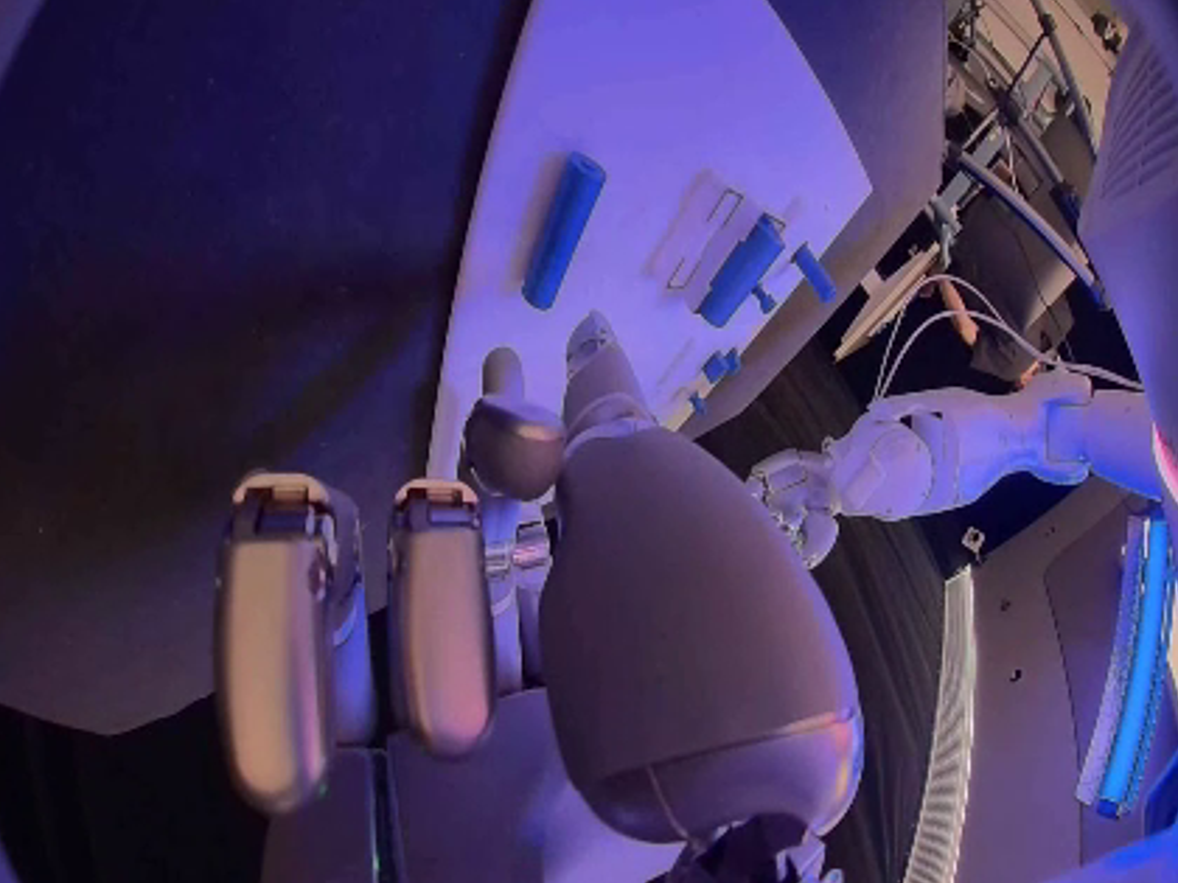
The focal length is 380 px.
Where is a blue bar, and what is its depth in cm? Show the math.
Pixel: (581, 183)
Edge pixels: (532, 303), (590, 160)
Apparent span = √((590 - 532)² + (303 - 160)²) = 154 px
Physical span ≈ 4.8 cm
Distance = focal length · physical span / apparent span = 380 · 4.8 / 154 = 11.8 cm
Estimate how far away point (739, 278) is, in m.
0.197
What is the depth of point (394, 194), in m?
0.094
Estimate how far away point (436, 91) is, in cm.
7.8
